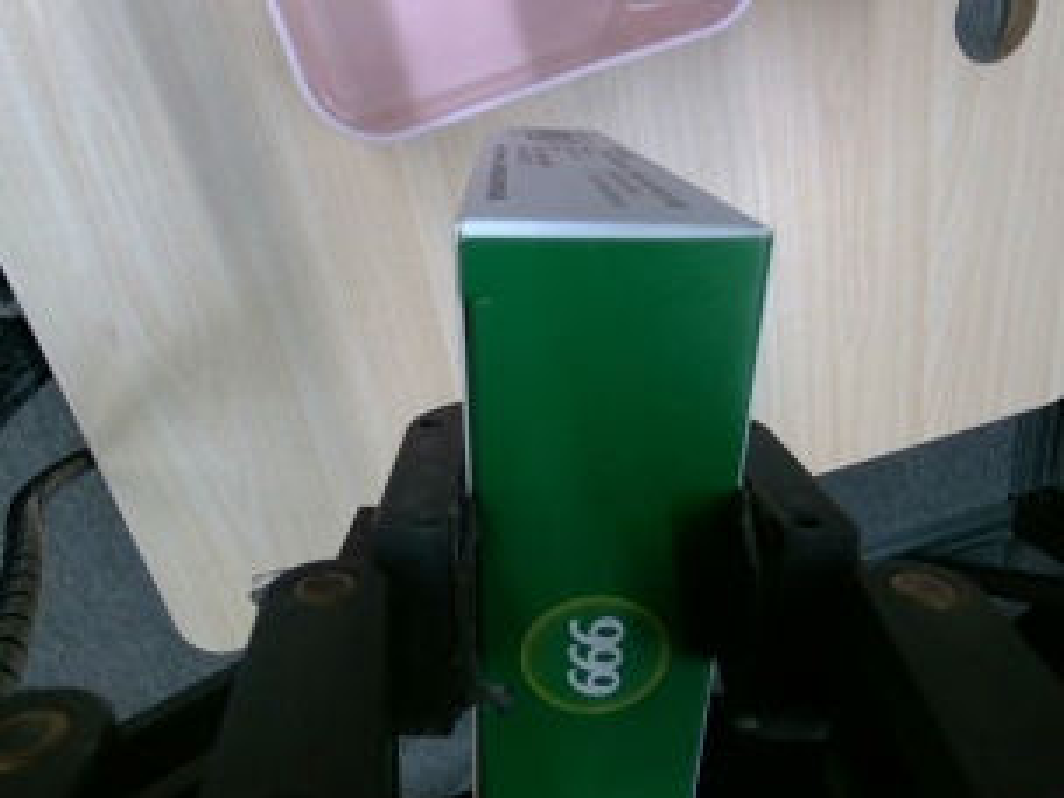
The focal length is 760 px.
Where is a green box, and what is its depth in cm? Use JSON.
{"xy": [614, 260], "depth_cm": 7.2}
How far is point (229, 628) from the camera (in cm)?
44.0
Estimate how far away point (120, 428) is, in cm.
38.2
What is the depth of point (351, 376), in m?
0.399
